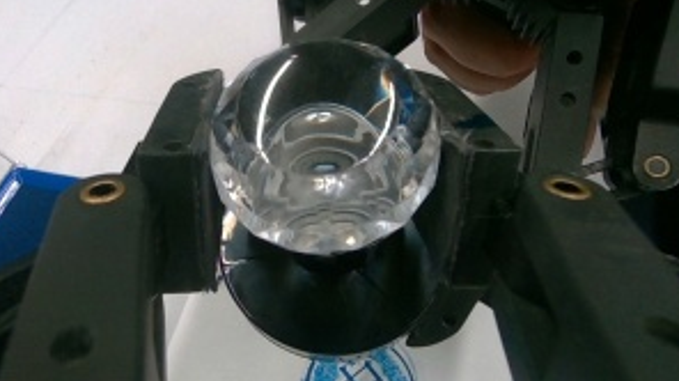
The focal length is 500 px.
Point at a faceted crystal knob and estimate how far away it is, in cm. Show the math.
Location: (324, 125)
Opposite edges: (212, 148), (439, 148)
Size in the image = 439 - 212 = 227 px
Physical size ≈ 4.0 cm
Distance from the camera = focal length · physical size / size in the image = 500 · 4.0 / 227 = 8.8 cm
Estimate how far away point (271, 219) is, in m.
0.09
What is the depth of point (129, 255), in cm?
6.4
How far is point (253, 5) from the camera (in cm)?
33.8
